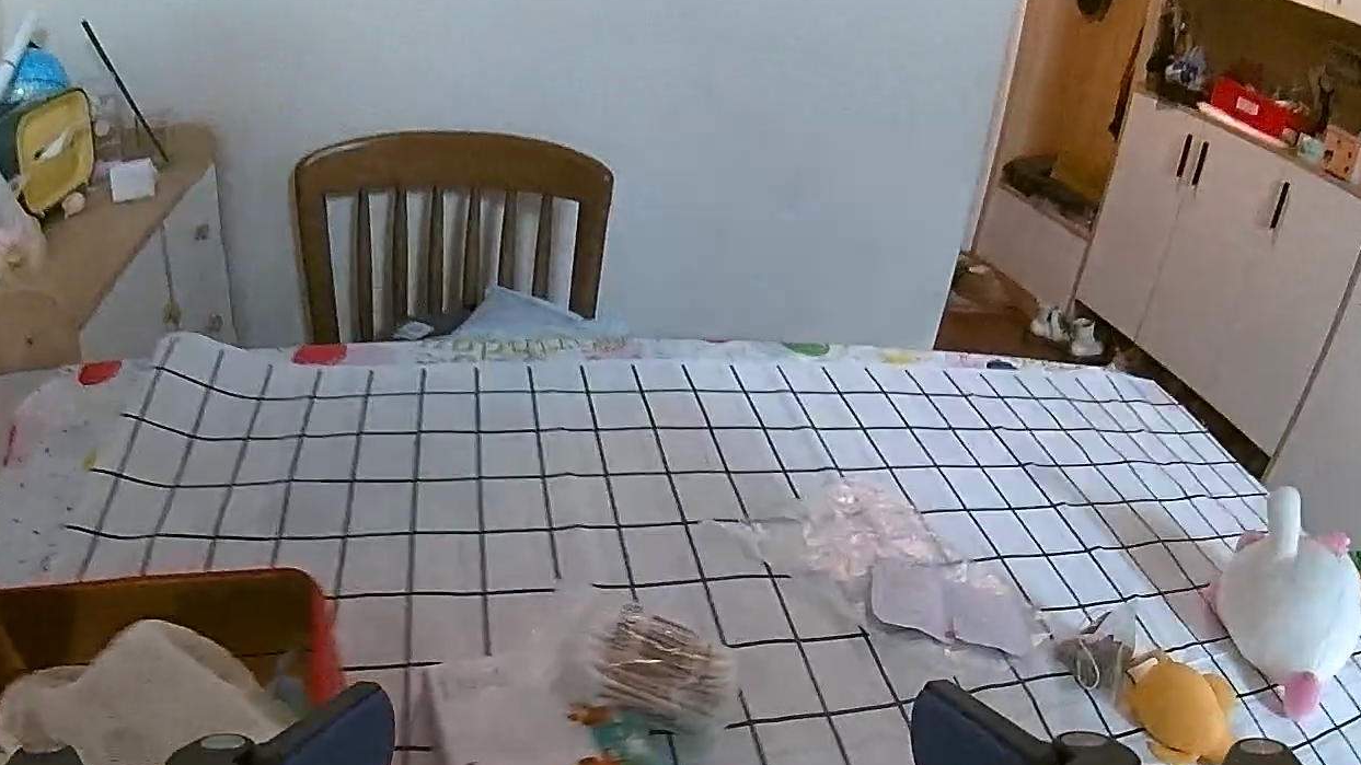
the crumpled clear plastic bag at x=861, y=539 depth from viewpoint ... 47.5 centimetres.
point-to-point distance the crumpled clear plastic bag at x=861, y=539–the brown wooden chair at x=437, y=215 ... 87.6 centimetres.
